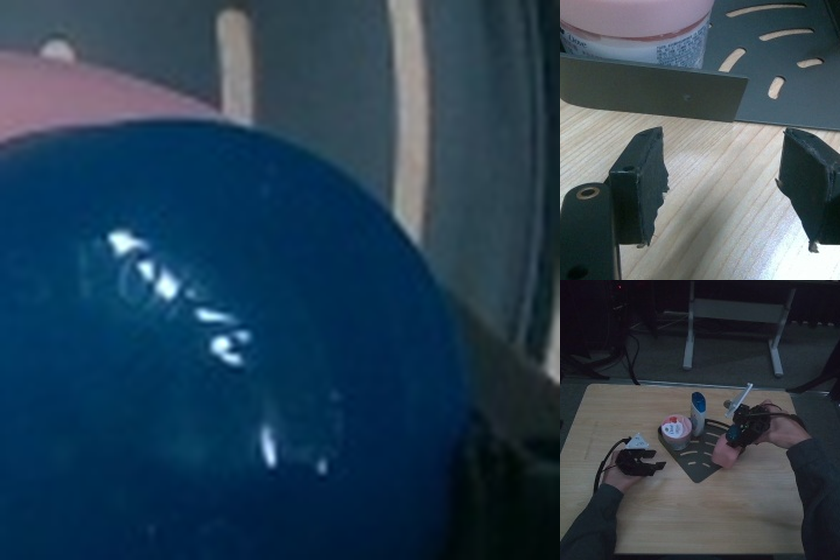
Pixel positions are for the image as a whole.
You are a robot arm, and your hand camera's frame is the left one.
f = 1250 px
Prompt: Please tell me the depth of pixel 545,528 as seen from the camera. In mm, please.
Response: 82

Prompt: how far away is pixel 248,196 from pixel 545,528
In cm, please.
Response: 2.7

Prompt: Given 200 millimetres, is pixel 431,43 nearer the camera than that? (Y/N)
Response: N.

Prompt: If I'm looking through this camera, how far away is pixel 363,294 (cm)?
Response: 8.4

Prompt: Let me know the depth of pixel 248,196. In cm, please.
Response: 8.2

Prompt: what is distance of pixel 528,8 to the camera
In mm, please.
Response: 306

